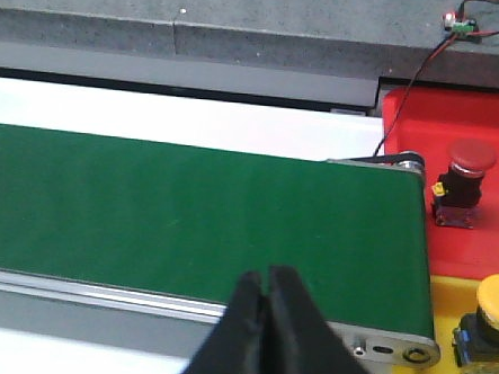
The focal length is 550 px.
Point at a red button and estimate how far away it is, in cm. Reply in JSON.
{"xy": [472, 154], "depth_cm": 44.5}
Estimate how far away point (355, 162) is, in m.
0.45
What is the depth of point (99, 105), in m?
0.62
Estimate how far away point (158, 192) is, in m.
0.42
